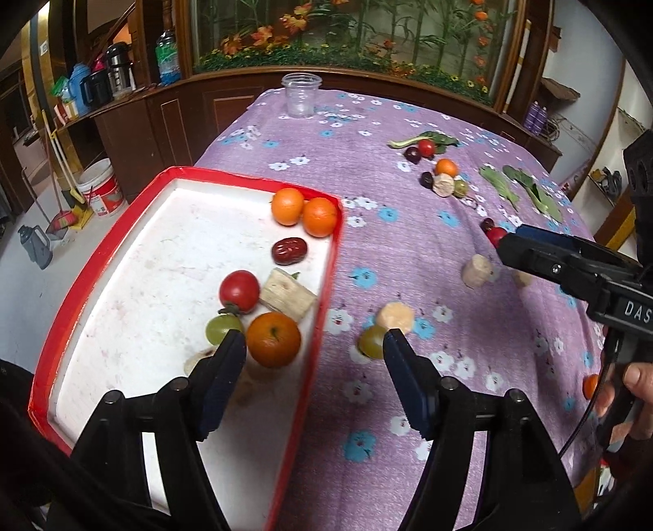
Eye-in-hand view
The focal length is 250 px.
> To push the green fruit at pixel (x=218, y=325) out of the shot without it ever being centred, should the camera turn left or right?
right
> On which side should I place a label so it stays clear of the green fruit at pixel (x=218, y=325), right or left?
right
